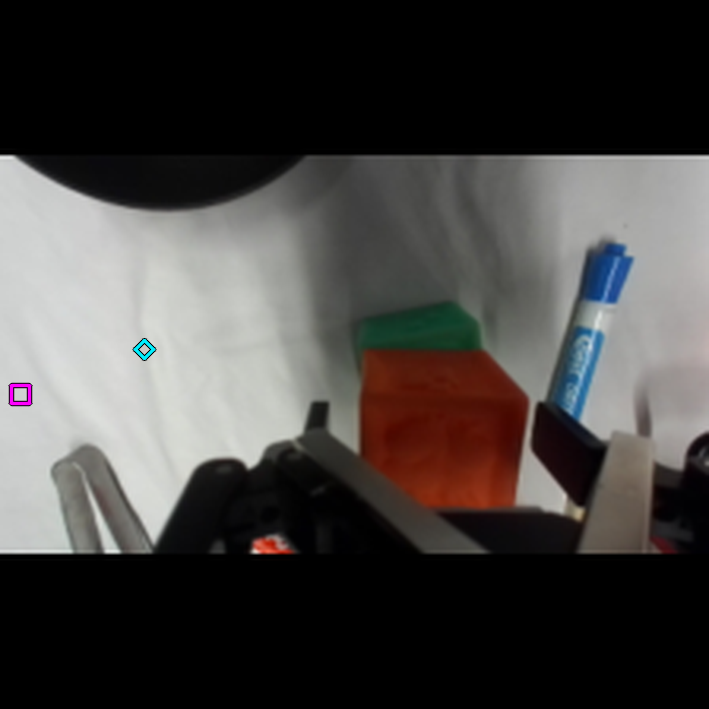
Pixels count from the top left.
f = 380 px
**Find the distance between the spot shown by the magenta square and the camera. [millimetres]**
The spot shown by the magenta square has a depth from the camera of 242 millimeters.

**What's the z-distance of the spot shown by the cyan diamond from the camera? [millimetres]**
The camera sees the spot shown by the cyan diamond at a depth of 230 millimeters.

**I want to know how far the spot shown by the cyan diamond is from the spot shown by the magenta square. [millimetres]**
Straight-line distance, the spot shown by the cyan diamond to the spot shown by the magenta square: 90 millimeters.

